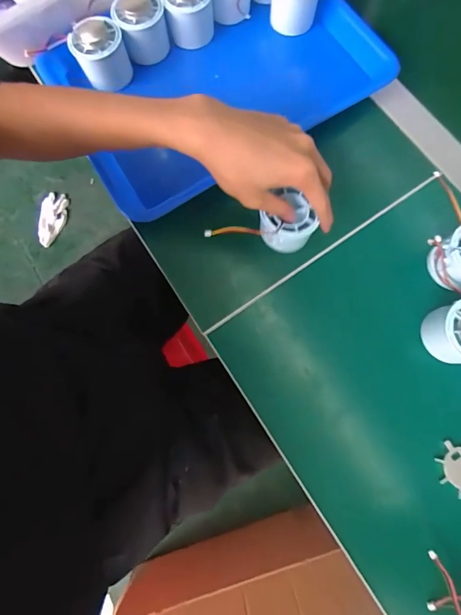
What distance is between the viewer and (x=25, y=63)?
0.395 m

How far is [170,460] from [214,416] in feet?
0.218

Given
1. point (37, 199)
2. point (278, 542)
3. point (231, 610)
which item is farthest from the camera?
point (37, 199)

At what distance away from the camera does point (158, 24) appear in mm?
364

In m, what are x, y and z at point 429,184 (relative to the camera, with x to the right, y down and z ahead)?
(0.208, -0.132, 0.379)

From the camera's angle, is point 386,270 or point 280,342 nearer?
point 386,270

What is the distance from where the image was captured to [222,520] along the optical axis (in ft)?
3.389

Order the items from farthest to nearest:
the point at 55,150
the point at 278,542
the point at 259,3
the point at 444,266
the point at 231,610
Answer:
the point at 278,542, the point at 231,610, the point at 259,3, the point at 444,266, the point at 55,150

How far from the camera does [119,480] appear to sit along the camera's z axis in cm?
40.3

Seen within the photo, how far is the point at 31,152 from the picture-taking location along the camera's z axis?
1.020 feet

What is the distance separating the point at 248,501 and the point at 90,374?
75.5cm

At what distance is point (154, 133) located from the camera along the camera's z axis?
264 mm

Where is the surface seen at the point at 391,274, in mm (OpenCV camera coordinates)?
(192, -46, 448)

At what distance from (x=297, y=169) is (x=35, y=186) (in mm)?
1140

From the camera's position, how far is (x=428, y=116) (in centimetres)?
39.9

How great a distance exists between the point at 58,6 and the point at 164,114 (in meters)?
0.232

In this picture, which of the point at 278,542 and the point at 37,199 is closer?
the point at 278,542

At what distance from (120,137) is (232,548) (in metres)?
0.929

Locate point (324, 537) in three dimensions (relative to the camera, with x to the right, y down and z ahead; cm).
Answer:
(18.3, 43.4, 80.7)

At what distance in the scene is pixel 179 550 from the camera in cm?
101.3

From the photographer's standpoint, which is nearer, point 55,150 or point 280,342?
point 55,150

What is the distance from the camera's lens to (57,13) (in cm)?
35.5

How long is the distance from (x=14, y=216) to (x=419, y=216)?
1151 millimetres
